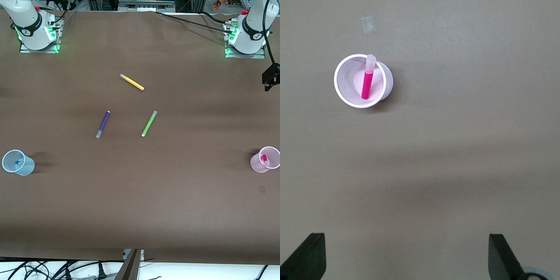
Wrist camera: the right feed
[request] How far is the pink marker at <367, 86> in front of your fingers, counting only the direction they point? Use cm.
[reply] 36.1 cm
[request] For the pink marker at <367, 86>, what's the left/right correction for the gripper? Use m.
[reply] left 0.098 m
